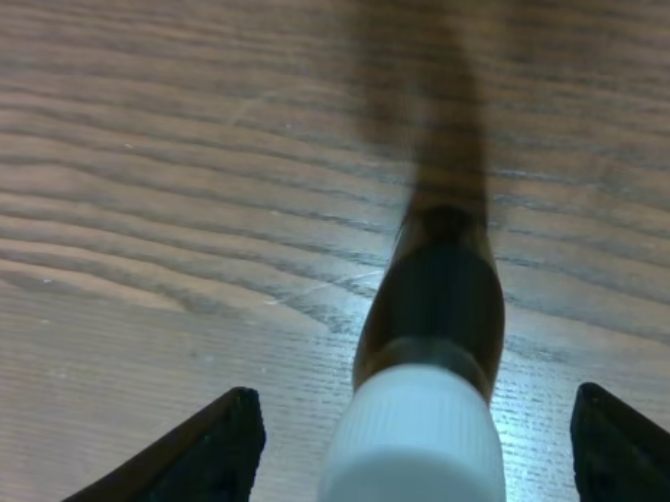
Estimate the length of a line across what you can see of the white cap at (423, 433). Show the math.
True size ~ 2.6 cm
Endpoints: (335, 433), (497, 433)
Size in the image = 497 - 335 = 162 px
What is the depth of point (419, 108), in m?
0.161
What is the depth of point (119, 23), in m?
0.163
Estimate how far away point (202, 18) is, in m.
0.159
